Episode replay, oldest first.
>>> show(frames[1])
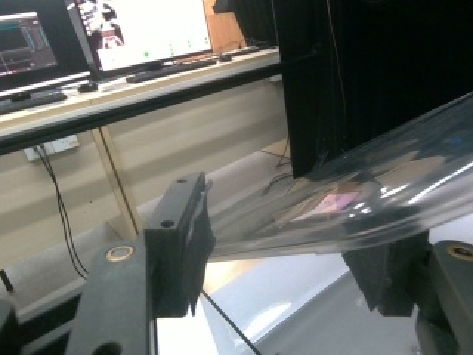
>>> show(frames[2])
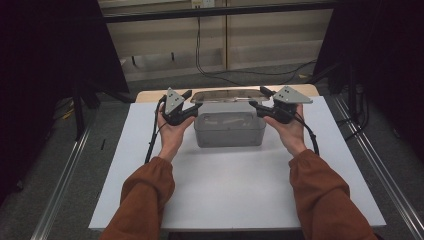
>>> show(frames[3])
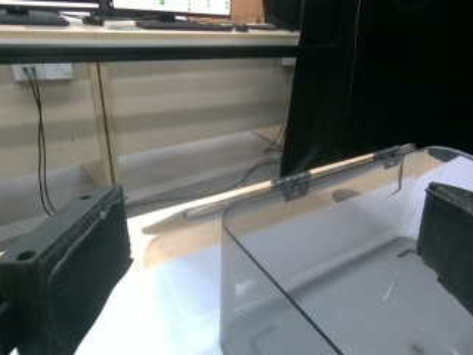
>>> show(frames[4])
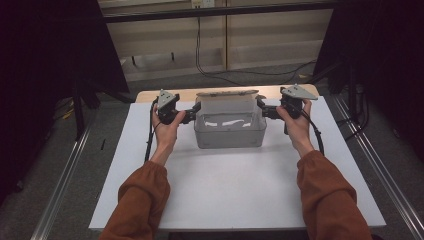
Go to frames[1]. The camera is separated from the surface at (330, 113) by 1.38m.
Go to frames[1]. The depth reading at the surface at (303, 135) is 1.43m.
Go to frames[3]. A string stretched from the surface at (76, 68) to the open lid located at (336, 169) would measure 1.17m.
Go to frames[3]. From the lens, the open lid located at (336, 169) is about 0.22m away.
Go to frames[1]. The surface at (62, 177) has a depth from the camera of 1.19m.
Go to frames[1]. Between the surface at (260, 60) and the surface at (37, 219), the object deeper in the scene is the surface at (260, 60).
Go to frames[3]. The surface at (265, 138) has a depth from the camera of 2.23m.
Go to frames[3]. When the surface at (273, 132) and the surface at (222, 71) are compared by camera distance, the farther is the surface at (273, 132).
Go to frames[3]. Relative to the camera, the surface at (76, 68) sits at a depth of 1.13m.
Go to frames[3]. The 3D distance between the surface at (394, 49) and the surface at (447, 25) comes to 0.19m.
